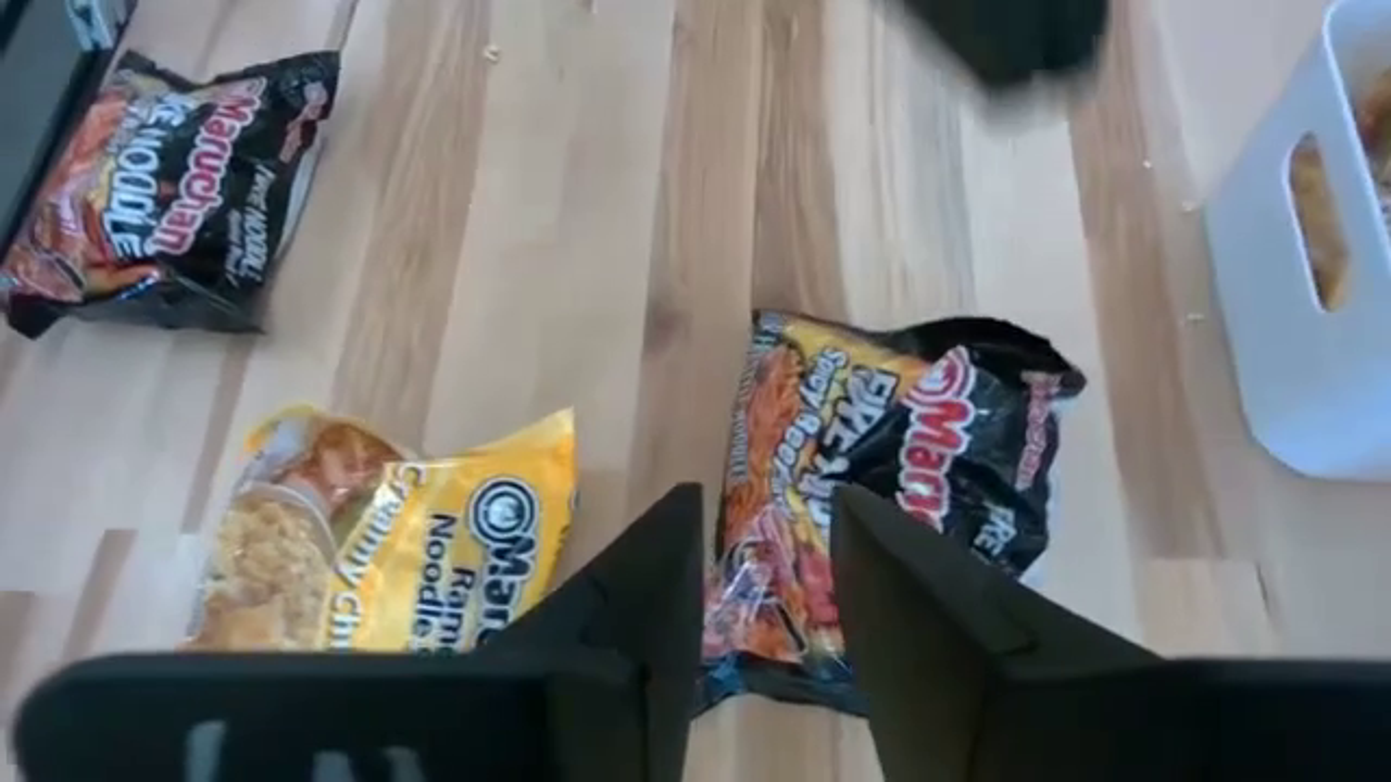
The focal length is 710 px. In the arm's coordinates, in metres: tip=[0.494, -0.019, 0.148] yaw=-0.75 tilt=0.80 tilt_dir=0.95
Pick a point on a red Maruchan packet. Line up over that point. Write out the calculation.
Red Maruchan packet: pixel (157, 226)
Where the gripper would land: (799, 627)
Offset right in the picture: about -0.251 m
Offset up in the picture: about 0.152 m
Picture right, in the arm's axes = (cos(yaw), sin(yaw)) = (cos(-0.75), sin(-0.75)) = (0.732, -0.682)
Picture up, in the arm's axes = (-sin(yaw), cos(yaw)) = (0.682, 0.732)
Move = offset right * picture right + offset up * picture up = -0.251 * (0.732, -0.682) + 0.152 * (0.682, 0.732) = (-0.080, 0.282) m
Goal = tip + move = (0.494, -0.019) + (-0.080, 0.282) = (0.414, 0.263) m
Distance to move = sqrt((-0.080)^2 + 0.282^2) = 0.293 m
Lined up to begin with (within 0.02 m)? 0.293 >= 0.02, so no
